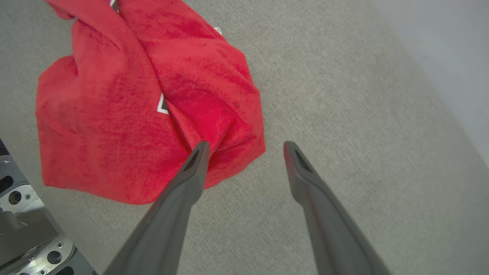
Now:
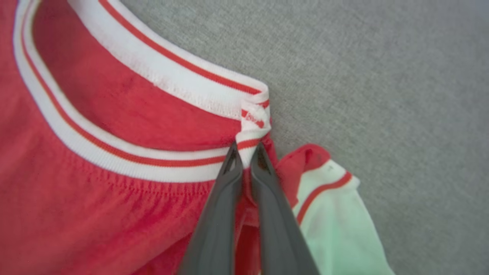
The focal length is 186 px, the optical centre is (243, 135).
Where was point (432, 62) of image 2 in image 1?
[407, 101]
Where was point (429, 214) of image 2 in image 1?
[395, 165]
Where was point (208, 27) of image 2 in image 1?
[322, 54]
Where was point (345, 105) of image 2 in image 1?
[367, 104]
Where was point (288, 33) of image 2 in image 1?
[351, 68]
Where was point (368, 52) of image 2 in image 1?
[380, 86]
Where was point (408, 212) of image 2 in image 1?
[386, 160]
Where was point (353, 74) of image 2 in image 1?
[373, 93]
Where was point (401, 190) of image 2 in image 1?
[384, 148]
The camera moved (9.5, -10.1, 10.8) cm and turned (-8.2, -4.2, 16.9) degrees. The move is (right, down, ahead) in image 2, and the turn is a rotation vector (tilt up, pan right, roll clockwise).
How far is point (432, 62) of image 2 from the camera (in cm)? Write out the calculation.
In image 1: (407, 101)
Lens distortion: too large to triangulate
Depth ≈ 11.4 cm
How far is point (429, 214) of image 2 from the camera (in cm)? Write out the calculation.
In image 1: (395, 165)
Lens distortion: too large to triangulate
Depth ≈ 10.7 cm
